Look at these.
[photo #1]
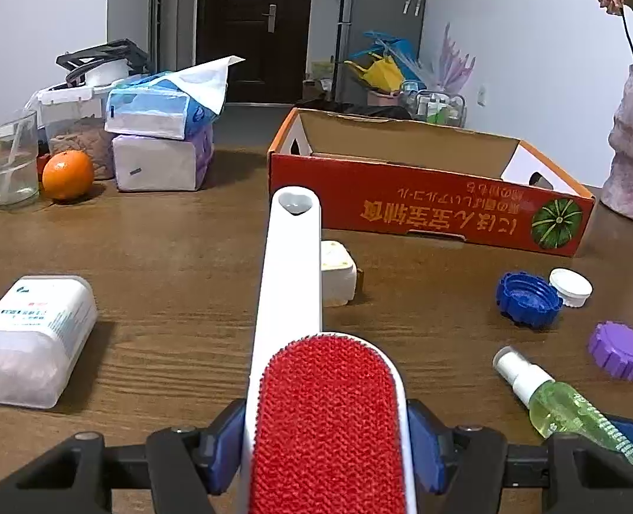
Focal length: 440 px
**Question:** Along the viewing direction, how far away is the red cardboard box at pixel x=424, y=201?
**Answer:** 398mm

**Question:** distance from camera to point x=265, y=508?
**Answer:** 97mm

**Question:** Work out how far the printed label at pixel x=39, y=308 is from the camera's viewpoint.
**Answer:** 222mm

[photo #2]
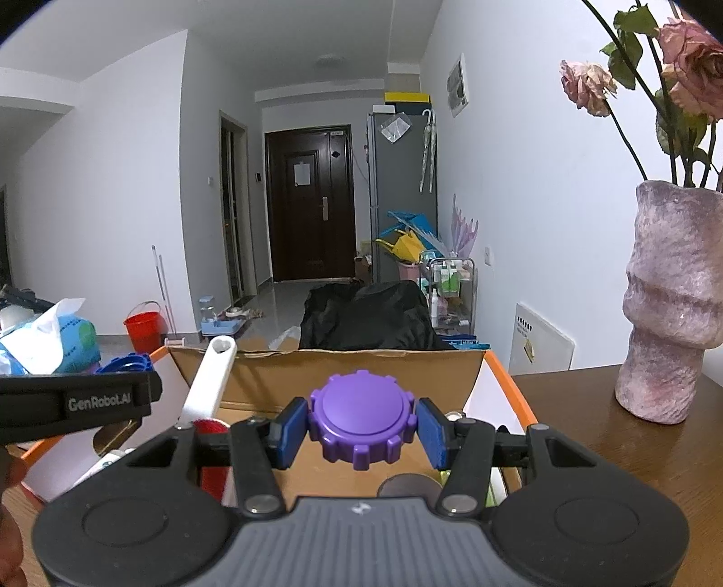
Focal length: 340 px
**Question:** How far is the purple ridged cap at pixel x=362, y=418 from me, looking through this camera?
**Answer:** 136mm

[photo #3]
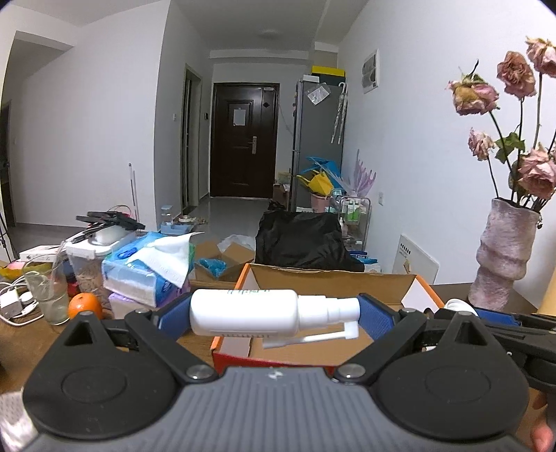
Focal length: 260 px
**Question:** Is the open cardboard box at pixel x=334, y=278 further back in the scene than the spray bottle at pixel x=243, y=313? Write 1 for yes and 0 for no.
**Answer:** 1

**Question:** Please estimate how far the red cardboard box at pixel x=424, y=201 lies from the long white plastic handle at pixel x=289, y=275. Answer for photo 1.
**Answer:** 247mm

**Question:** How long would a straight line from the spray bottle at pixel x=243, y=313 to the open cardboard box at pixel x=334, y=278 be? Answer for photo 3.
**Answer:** 357mm

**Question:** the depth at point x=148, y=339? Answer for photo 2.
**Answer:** 2273mm

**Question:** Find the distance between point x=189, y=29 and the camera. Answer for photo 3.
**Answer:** 2484mm

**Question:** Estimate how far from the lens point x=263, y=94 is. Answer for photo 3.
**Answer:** 4088mm

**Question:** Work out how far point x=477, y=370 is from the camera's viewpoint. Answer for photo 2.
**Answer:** 290mm

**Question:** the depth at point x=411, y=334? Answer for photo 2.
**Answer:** 1282mm

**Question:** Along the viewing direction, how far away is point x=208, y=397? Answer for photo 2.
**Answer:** 242mm

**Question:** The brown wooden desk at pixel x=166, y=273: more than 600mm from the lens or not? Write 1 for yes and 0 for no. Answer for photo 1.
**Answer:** 0

